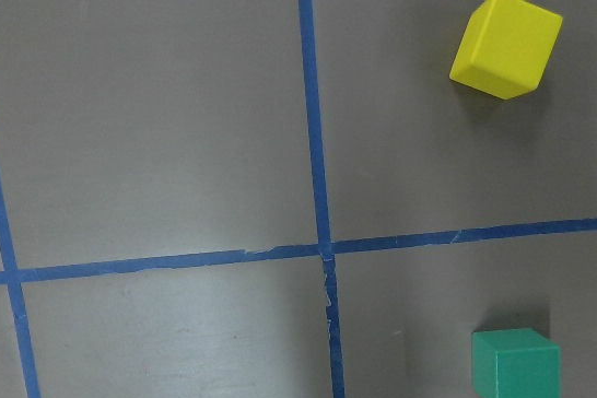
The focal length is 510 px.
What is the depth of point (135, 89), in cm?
36.5
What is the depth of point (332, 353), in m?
0.41
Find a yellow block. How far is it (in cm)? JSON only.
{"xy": [507, 47], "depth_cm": 33.1}
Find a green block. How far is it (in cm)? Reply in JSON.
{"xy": [514, 371], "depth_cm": 36.7}
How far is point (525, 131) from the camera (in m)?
0.39
